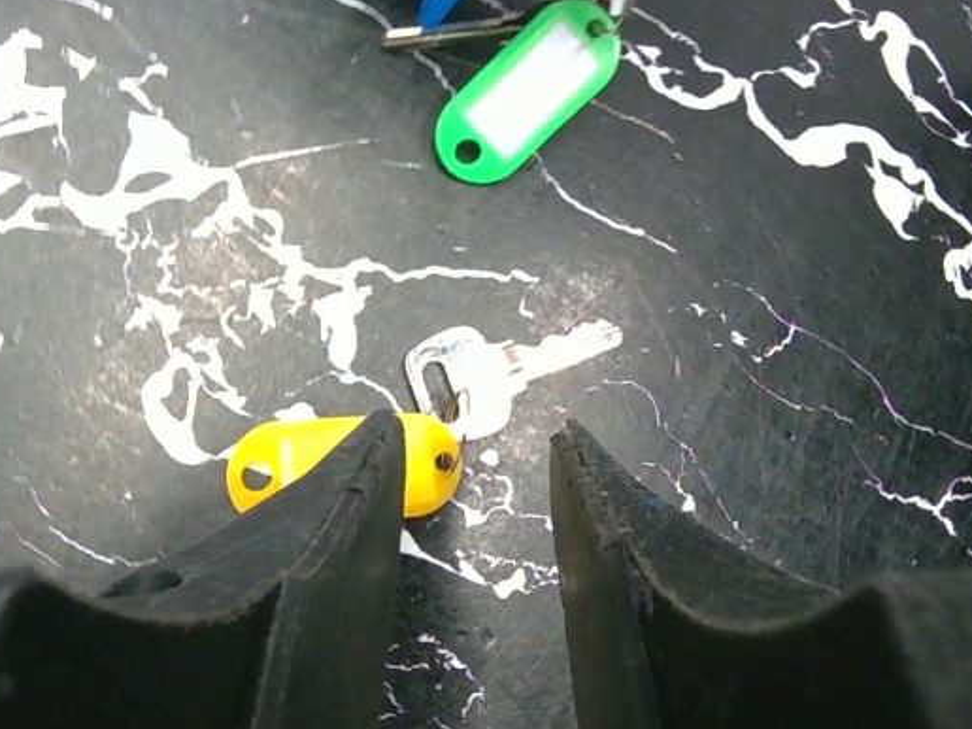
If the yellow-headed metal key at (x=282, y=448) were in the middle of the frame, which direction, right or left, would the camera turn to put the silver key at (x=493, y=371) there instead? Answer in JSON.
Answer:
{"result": "right"}
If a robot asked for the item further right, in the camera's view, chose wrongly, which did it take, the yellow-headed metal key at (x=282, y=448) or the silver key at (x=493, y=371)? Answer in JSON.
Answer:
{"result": "the yellow-headed metal key"}
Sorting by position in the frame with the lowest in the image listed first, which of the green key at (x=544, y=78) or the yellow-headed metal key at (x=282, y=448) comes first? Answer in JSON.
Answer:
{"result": "the yellow-headed metal key"}
